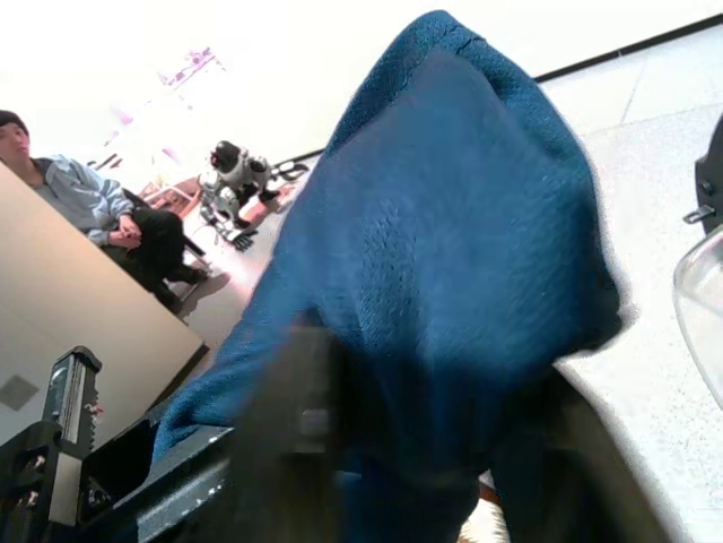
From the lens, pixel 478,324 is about 78 mm away.
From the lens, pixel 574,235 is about 74 mm away.
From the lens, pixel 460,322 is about 80 mm away.
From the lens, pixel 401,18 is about 1568 mm away.
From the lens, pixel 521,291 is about 76 mm away.
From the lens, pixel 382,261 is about 91 mm away.
